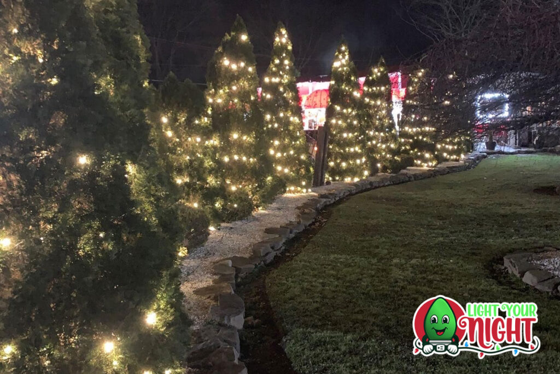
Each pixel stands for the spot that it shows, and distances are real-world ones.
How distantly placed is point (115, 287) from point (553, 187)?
420 inches

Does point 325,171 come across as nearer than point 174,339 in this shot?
No

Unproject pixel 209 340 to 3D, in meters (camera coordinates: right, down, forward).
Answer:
(-0.53, 1.16, 3.15)

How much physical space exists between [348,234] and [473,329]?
3.22 meters

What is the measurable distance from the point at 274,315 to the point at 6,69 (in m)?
2.79

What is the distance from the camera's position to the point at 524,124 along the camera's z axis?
12.9 feet

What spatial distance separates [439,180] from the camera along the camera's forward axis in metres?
12.0

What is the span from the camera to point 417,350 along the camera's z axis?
121 inches

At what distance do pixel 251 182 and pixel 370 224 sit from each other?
2232mm

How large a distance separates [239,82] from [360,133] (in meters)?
5.53

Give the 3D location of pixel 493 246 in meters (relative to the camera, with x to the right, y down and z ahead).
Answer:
(2.88, 0.80, 5.61)

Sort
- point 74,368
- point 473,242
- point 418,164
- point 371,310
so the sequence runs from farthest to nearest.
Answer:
point 418,164, point 473,242, point 371,310, point 74,368

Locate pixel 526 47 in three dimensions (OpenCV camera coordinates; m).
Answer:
(2.01, -1.13, 3.39)

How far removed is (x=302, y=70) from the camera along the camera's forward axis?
27.1 meters

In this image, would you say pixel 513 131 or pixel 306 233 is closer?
pixel 513 131

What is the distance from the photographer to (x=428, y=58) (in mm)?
3988

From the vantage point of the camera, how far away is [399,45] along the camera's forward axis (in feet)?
76.6

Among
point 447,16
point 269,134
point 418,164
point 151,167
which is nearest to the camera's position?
point 151,167

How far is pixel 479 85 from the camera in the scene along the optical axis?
12.1 ft

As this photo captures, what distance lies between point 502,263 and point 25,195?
16.1 ft

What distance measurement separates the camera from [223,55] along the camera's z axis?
24.5 feet

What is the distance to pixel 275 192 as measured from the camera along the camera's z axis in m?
8.50

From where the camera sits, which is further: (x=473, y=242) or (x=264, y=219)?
(x=264, y=219)
